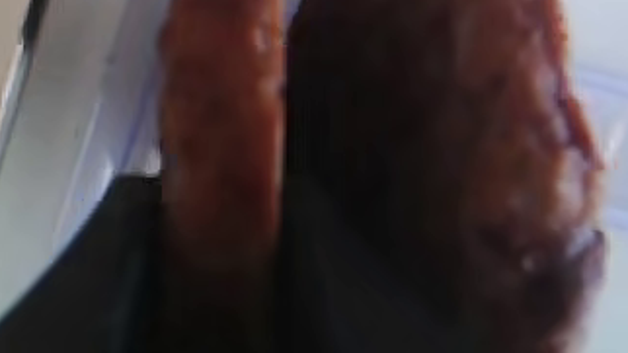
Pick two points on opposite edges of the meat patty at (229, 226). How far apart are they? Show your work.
Actual size ≈ 1.2 cm
Edges: (165, 225), (278, 228)
Size in pixels = √((278 - 165)² + (228 - 225)²) = 113 px
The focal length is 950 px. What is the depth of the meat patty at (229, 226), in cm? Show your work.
Depth = focal length × actual size / size in pixels = 950 × 1.2 / 113 = 10.1 cm
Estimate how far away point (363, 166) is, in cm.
12.2
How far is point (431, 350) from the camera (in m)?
0.079
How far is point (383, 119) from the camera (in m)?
0.121
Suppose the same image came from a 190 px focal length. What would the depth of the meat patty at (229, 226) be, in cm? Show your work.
Depth = focal length × actual size / size in pixels = 190 × 1.2 / 113 = 2.0 cm
